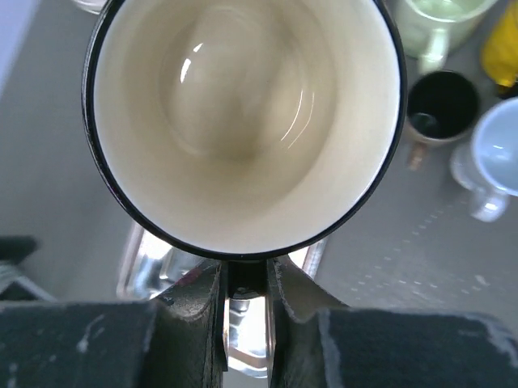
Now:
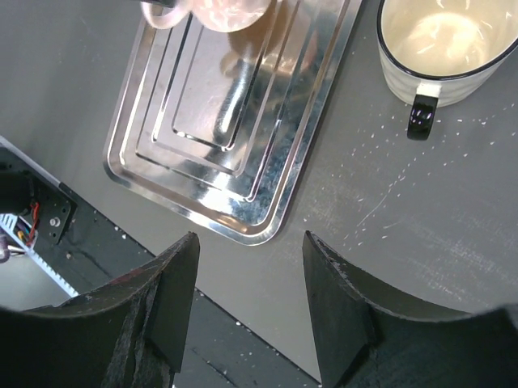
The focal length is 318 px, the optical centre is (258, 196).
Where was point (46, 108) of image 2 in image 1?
[48, 235]
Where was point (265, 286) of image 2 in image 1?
out of view
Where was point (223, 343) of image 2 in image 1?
out of view
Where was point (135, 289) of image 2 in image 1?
on the gripper
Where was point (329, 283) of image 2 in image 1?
on the gripper
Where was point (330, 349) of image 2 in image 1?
on the gripper
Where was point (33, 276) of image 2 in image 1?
out of view
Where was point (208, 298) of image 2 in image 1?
out of view
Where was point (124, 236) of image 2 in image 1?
hidden
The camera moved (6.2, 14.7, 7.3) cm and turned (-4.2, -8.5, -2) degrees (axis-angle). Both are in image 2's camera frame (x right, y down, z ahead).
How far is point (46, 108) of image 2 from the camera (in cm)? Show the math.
Match in image 1: (48, 235)
Lens distortion: small
Without the rotation = (48, 235) rotated by (4.2, 8.5, 2) degrees = (110, 203)
Parallax in y = 203 − 108 = 95 px
Pixels from centre = 203 − 196 = 7 px
Depth = (focal length × move down − pixels from centre × move ahead) / parallax = (318 × 14.7 − 7 × 7.3) / 95 = (4674.6 − 51.1) / 95 = 4623.5 / 95 = 48.7 cm
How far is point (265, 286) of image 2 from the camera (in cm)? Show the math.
Match in image 1: out of view, so can't triangulate
Depth by eye ≈ 33.7 cm
